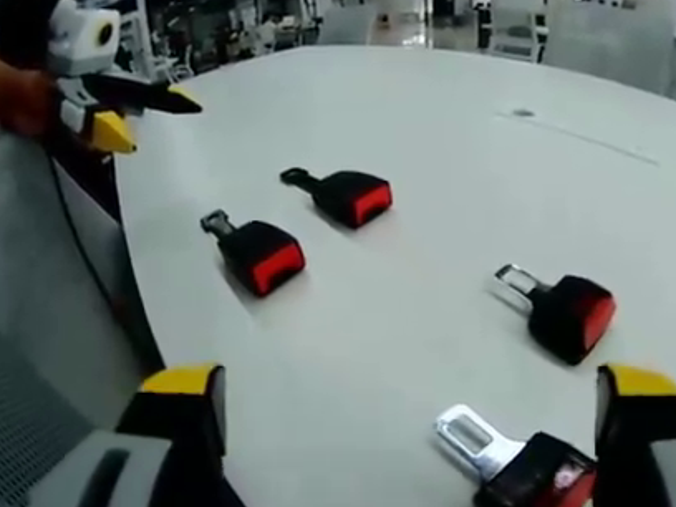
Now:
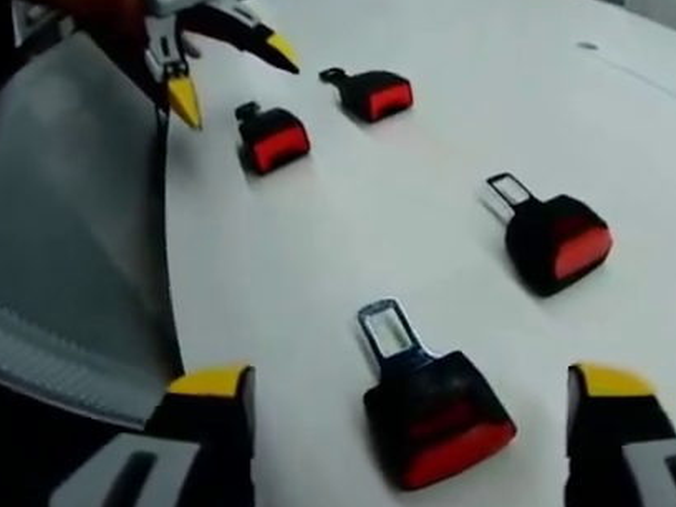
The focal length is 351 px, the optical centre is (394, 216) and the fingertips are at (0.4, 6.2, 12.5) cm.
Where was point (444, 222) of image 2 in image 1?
[466, 321]
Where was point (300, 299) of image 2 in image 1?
[360, 424]
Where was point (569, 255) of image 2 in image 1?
[592, 328]
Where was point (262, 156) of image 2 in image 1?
[261, 278]
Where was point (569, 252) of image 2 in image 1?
[591, 325]
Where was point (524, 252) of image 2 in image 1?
[551, 334]
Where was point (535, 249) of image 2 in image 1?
[563, 329]
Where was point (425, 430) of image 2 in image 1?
[543, 502]
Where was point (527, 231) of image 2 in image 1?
[549, 316]
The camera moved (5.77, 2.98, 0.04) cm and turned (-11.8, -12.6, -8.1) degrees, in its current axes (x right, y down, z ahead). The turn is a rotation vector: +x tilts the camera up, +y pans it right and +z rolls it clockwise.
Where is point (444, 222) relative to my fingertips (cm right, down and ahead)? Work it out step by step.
Same point in image 1: (466, 321)
Lens distortion: small
With the camera's turn undone = (466, 321) rotated by (11.8, 12.6, 8.1) degrees = (535, 265)
Disparity in x = 535 − 444 = 91 px
Pixels from centre = 535 − 394 = 141 px
Depth = (focal length × move right − pixels from centre × move ahead) ÷ disparity = (351 × 5.77 − 141 × 0.04) ÷ 91 = (2025.27 − 5.64) ÷ 91 = 2019.63 ÷ 91 = 22.2 cm
Right of the camera = (x − centre x) × depth ÷ focal length = (444 − 394) × 22.2 ÷ 351 = 3.2 cm
Down from the camera = (y − centre y) × depth ÷ focal length = (222 − 216) × 22.2 ÷ 351 = 0.4 cm
From the fingertips = (right, down, depth) − fingertips = (3.2, 0.4, 22.2) − (0.4, 6.2, 12.5) = (2.8, -5.8, 9.7) cm
If I closed now, would that point be between the fingertips? no
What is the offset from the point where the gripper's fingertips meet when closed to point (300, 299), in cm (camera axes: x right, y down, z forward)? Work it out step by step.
Same point in image 1: (360, 424)
Lens distortion: noticeable, but triangulation still works here
With the camera's turn undone = (360, 424) rotated by (11.8, 12.6, 8.1) degrees = (416, 334)
Disparity in x = 416 − 300 = 116 px
Pixels from centre = 416 − 394 = 22 px
Depth = (focal length × move right − pixels from centre × move ahead) ÷ disparity = (351 × 5.77 − 22 × 0.04) ÷ 116 = (2025.27 − 0.88) ÷ 116 = 2024.39 ÷ 116 = 17.5 cm
Right of the camera ≈ -4.9 cm
Down from the camera ≈ 4.3 cm
From the fingertips = (right, down, depth) − fingertips = (-4.9, 4.3, 17.5) − (0.4, 6.2, 12.5) = (-5.3, -1.9, 5.0) cm
If I closed now, would that point be between the fingertips? no
